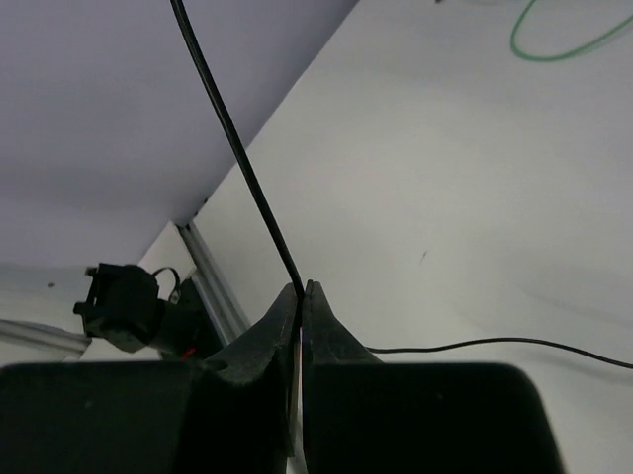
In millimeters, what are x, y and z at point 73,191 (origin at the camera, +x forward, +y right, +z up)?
(641, -405, 81)

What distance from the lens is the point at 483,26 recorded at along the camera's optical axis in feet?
1.427

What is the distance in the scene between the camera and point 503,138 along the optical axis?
13.88 inches

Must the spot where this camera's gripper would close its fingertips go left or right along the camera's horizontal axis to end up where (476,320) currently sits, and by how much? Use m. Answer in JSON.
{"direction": "right", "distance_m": 0.126}

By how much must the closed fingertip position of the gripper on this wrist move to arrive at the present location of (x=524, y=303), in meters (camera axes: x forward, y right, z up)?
(0.131, 0.154, -0.027)

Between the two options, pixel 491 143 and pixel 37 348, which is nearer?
pixel 491 143

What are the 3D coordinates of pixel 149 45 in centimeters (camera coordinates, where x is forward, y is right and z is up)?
(59.8, -26.0, 30.0)

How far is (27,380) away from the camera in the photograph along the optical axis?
32 mm

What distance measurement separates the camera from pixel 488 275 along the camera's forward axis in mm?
307

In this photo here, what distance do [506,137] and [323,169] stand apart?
0.228 meters

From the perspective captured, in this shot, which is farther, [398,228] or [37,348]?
[37,348]

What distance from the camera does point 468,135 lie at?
1.248 feet

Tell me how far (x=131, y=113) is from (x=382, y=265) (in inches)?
19.61

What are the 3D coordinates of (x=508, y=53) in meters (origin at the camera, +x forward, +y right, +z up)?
(0.392, 0.193, 0.189)

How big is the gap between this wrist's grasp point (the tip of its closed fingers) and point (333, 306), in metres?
0.252

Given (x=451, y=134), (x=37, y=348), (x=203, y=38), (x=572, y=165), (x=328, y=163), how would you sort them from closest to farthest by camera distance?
(x=572, y=165) < (x=451, y=134) < (x=328, y=163) < (x=203, y=38) < (x=37, y=348)

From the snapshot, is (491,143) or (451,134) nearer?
(491,143)

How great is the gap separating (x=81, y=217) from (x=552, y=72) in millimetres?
704

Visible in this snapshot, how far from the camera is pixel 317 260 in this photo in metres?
0.441

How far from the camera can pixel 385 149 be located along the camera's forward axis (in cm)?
44.9

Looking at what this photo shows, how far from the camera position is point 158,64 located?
0.615 m

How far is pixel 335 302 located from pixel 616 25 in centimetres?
34.8

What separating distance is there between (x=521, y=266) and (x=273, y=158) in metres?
0.411

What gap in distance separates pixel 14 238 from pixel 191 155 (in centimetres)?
31.6

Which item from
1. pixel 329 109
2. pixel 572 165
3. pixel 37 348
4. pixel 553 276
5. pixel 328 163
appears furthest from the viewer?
pixel 37 348

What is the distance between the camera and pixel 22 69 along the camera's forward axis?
1.772ft

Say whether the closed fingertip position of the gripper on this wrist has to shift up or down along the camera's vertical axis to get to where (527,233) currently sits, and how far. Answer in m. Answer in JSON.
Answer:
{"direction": "up", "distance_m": 0.024}
